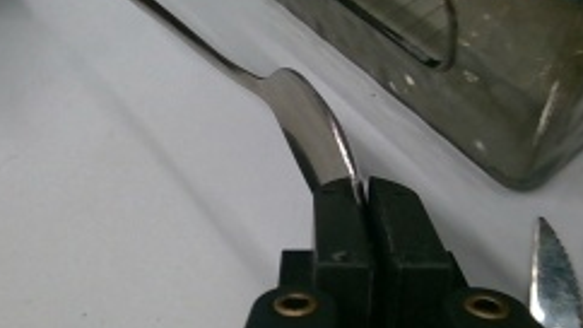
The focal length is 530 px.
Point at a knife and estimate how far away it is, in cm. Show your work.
Position in the image: (555, 295)
Endpoints: (530, 297), (580, 290)
Apparent size = √((580 − 530)² + (297 − 290)²) = 50 px
True size ≈ 1.4 cm
Distance = focal length × true size ÷ apparent size = 530 × 1.4 ÷ 50 = 14.8 cm
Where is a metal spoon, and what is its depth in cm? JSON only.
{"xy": [316, 141], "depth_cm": 11.3}
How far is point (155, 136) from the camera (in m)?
0.20
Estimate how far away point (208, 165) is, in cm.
19.2
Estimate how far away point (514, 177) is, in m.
0.16
